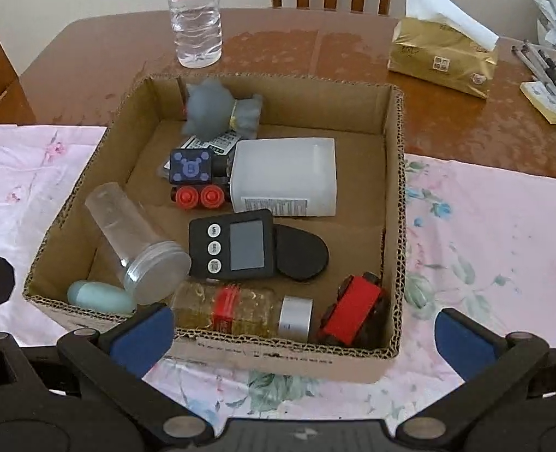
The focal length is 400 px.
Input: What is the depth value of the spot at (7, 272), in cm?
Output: 14.0
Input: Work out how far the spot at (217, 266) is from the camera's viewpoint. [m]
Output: 0.299
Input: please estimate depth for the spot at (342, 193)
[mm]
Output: 351
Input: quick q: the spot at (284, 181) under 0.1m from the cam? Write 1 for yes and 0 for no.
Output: 0
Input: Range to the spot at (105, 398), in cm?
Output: 6.6
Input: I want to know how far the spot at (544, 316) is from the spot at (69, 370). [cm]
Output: 34.4
